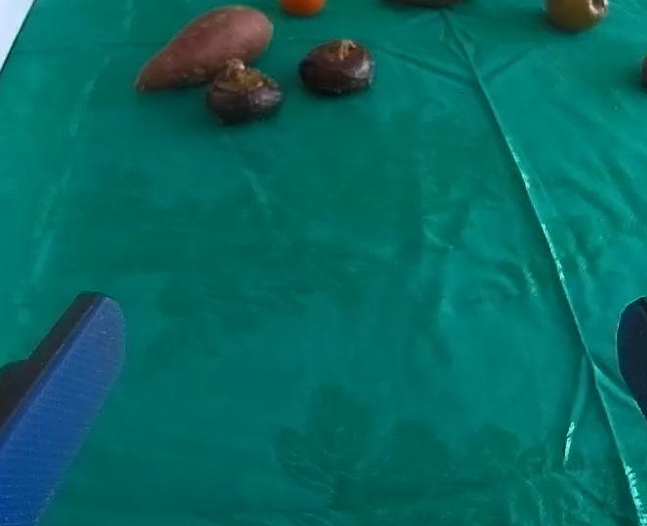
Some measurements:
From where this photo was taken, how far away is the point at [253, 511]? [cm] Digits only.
19.6

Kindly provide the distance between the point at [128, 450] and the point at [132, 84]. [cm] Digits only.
23.0

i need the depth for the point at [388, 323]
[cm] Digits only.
24.6

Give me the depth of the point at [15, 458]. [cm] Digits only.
7.6

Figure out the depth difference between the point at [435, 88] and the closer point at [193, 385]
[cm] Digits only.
12.3

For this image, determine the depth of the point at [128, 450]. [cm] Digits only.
20.8

